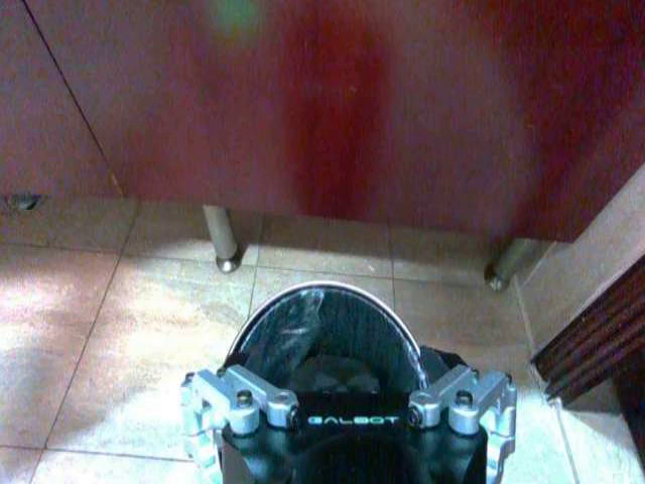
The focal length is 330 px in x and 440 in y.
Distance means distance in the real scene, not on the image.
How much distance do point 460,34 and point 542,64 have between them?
100 millimetres

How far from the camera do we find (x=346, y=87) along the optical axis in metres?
0.380

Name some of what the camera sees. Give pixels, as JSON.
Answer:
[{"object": "trash bin", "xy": [323, 327]}]

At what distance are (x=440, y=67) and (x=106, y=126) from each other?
42.2 centimetres

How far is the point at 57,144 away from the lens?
1.469ft

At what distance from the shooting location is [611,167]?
441mm

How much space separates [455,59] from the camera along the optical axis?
0.354 m

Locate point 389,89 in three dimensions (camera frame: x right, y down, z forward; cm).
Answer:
(7.5, -13.9, 38.0)

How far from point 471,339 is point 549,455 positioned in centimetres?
19.1

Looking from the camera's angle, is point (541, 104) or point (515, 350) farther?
point (515, 350)

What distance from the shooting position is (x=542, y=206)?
0.493m

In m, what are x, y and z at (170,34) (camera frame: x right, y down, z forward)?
(-0.166, -0.172, 0.349)

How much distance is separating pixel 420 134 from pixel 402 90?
58 mm

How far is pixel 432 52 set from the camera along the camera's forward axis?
0.350 meters

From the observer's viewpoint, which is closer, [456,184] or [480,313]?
[456,184]

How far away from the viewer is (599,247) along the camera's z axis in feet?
1.700

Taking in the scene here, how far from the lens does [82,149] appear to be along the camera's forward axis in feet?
1.482

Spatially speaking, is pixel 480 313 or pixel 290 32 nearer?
pixel 290 32
